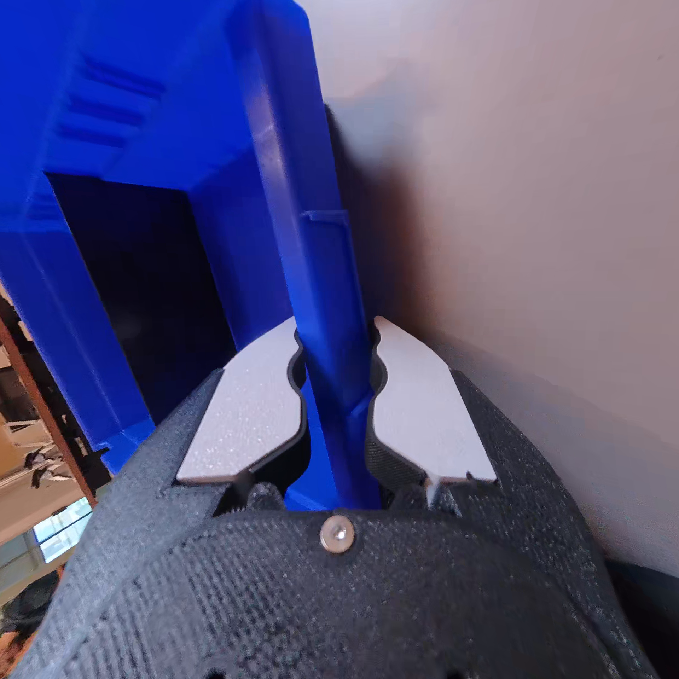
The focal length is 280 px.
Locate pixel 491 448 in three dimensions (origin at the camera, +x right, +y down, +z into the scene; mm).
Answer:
(37, 26, 69)

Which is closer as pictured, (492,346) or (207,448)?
(207,448)

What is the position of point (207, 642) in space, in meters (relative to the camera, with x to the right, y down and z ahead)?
(-0.018, 0.041, 0.039)

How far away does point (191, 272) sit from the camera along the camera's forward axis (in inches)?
8.00

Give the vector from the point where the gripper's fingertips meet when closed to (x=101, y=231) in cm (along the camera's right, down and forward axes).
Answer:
(-13.6, -5.3, 1.9)

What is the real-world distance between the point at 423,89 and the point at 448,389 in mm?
107

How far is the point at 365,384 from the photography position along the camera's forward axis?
4.89 inches

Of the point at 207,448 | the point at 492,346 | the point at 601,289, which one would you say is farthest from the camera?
the point at 492,346

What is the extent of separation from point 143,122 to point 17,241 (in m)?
0.195

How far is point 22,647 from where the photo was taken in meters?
2.344

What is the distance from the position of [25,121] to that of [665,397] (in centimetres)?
25.4

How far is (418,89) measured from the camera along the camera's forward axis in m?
0.104

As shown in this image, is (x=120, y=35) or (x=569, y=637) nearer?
(x=569, y=637)

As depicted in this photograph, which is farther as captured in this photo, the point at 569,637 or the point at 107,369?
the point at 107,369

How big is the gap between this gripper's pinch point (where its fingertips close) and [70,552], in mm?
6168

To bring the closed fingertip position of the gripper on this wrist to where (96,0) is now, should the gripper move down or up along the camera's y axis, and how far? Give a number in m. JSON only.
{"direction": "up", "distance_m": 0.081}

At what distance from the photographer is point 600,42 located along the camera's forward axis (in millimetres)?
75

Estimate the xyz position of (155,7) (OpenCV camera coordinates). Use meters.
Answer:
(-0.052, -0.093, 0.080)

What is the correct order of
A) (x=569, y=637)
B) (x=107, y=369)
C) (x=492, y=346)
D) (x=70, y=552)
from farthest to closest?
(x=70, y=552)
(x=107, y=369)
(x=492, y=346)
(x=569, y=637)

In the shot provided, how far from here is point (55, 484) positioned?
379.1 centimetres

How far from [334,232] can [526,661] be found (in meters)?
0.110

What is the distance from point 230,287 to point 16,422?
2038mm

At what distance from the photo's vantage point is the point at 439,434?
0.072 metres

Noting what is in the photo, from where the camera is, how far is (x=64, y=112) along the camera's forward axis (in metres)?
0.114

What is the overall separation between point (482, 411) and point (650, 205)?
0.243ft

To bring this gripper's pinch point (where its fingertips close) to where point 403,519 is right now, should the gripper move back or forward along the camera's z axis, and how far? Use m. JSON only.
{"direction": "back", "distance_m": 0.092}

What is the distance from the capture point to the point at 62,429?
1419 millimetres
